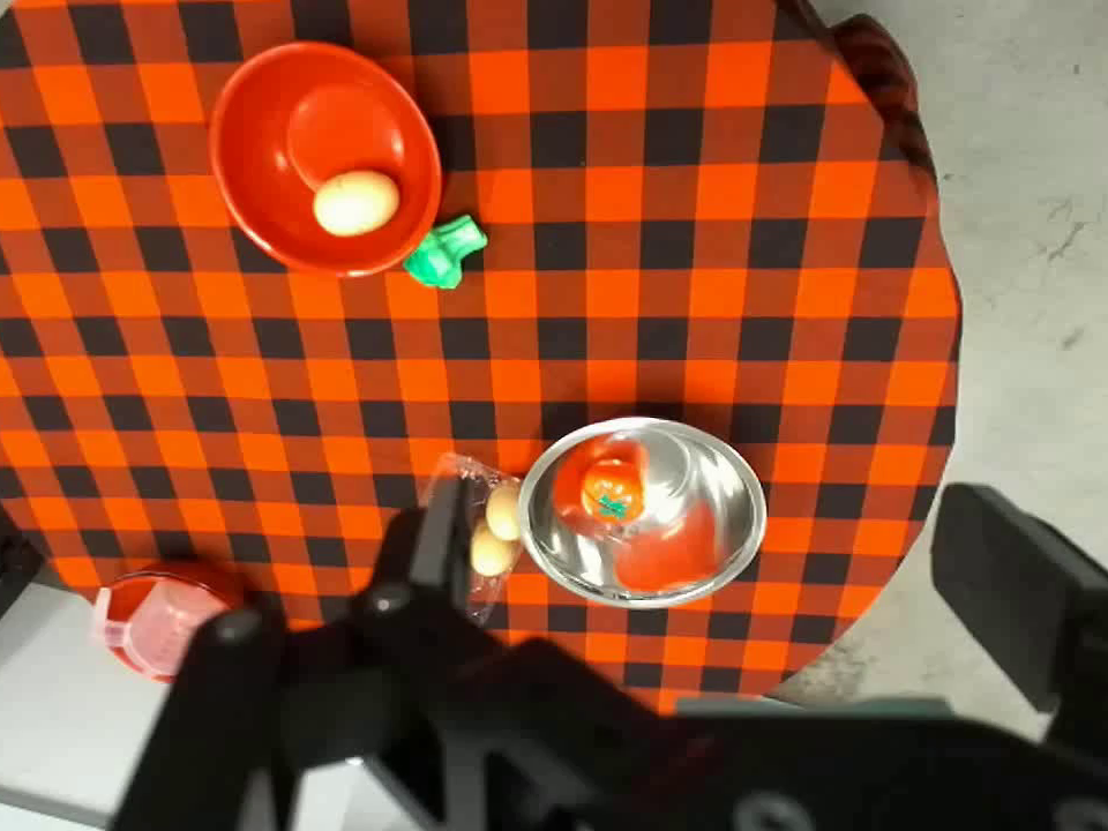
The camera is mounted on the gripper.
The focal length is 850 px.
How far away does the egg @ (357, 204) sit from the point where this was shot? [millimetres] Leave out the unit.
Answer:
606
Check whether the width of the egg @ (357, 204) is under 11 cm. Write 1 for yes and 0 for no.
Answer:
1
